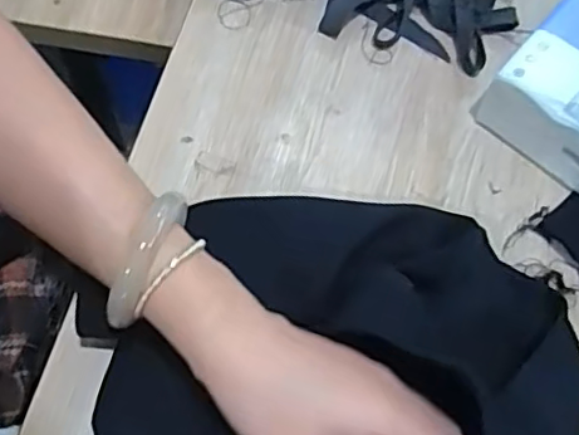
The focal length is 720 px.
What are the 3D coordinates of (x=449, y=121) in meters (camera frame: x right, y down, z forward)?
(0.103, -0.062, 0.466)

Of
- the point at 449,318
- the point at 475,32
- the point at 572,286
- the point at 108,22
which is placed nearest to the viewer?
the point at 449,318

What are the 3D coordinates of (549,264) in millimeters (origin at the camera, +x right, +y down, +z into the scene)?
(156, 28, 435)

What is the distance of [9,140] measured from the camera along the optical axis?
32.1cm

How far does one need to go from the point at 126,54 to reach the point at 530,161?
11.79 inches

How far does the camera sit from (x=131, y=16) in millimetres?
538

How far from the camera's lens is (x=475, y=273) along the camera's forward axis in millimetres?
400

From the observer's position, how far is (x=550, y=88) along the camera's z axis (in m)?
0.420

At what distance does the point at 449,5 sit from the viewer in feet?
1.587

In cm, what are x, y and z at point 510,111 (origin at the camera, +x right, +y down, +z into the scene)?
(13.5, -6.5, 44.5)

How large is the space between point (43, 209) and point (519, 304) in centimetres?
25.1

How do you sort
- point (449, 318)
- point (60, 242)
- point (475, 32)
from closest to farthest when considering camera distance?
point (60, 242) → point (449, 318) → point (475, 32)

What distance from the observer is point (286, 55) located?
1.573ft

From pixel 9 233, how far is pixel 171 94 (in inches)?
5.43

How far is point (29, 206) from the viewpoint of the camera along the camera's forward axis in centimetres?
33.3

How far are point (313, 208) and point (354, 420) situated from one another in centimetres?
13.5

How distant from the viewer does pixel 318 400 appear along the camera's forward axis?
32.2 centimetres

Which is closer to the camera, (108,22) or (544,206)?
(544,206)

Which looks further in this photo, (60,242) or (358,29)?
(358,29)

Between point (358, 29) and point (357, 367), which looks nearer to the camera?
point (357, 367)

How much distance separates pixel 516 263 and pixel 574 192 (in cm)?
5.9

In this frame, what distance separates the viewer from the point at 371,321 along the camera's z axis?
14.04 inches

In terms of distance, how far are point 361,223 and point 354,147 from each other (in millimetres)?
68
